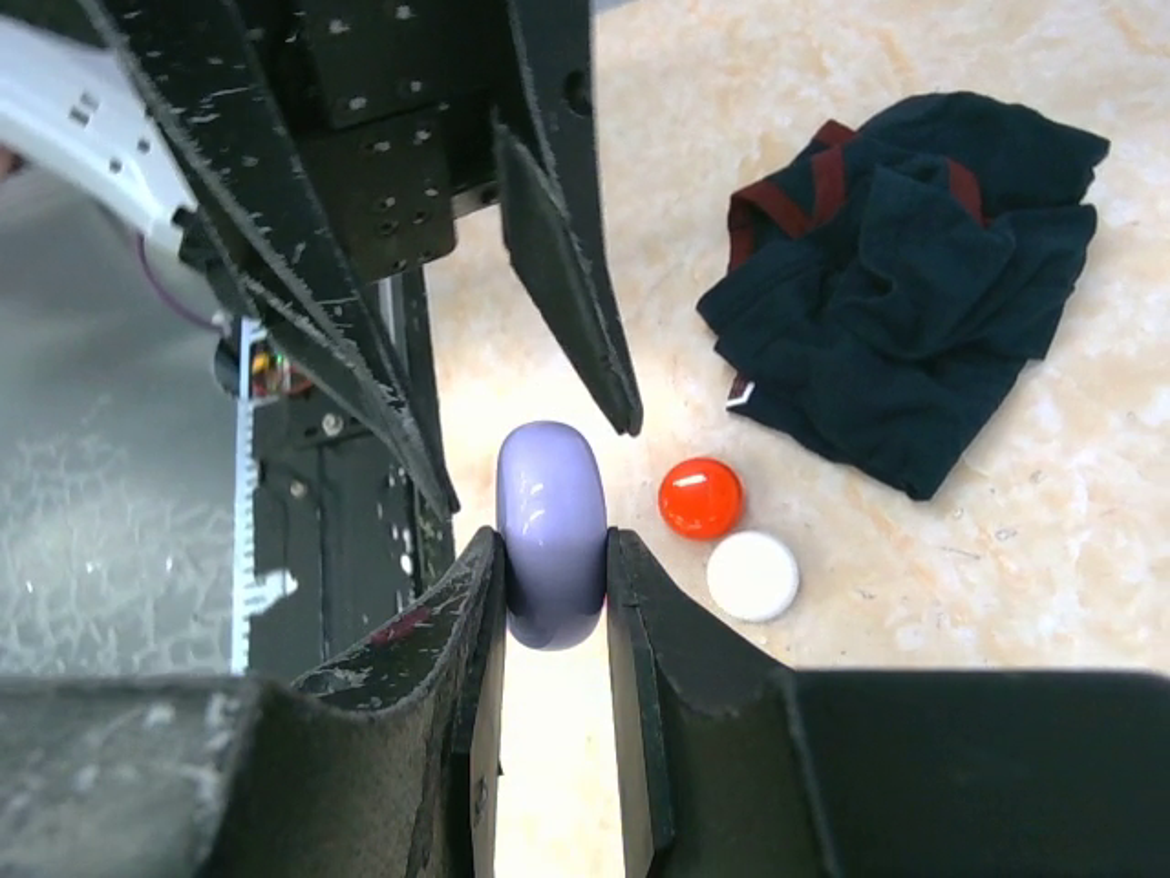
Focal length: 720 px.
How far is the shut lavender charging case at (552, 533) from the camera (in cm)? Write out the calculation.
True size ≈ 4.6 cm
Endpoints: (552, 421), (552, 650)
Size in pixels = 650 - 421 = 229 px
Depth = focal length * true size / size in pixels = 720 * 4.6 / 229 = 14.5 cm
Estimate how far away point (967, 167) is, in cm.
40.5
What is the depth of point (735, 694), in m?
0.069
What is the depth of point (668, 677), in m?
0.075
